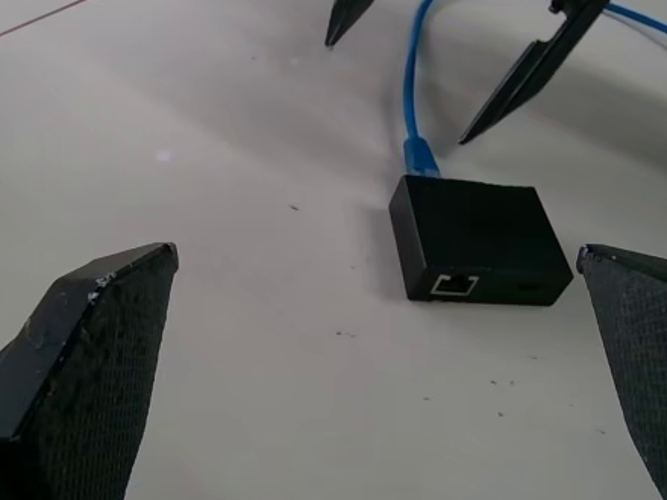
Taking pixel (x=23, y=379) as the reference, the small black box at pixel (x=476, y=241) is farther away by 0.147m.
Pixel (x=364, y=147) and pixel (x=428, y=229) differ in depth, and the closer of them is pixel (x=428, y=229).
Pixel (x=399, y=284) lies at roughly 0.210m from the camera.
The real-world distance between pixel (x=428, y=229) and the small black box at pixel (x=476, y=241) is approximately 0.017m.
Along the camera's viewing axis, pixel (x=523, y=300) is 0.214m out.
Pixel (x=344, y=255) appears at a camera distance of 0.213m.
